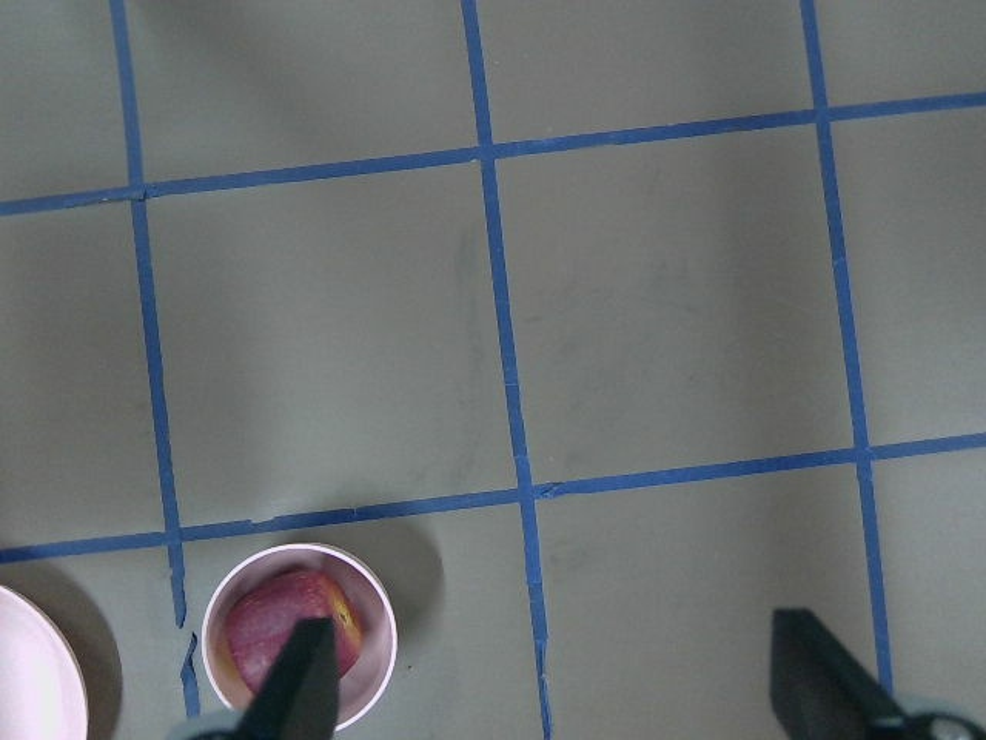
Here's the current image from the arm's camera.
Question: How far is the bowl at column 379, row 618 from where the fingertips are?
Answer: I'd put it at 13.9 in.

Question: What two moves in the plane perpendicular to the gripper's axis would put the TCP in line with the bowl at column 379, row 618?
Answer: Go 3.7 in left and 5.6 in down.

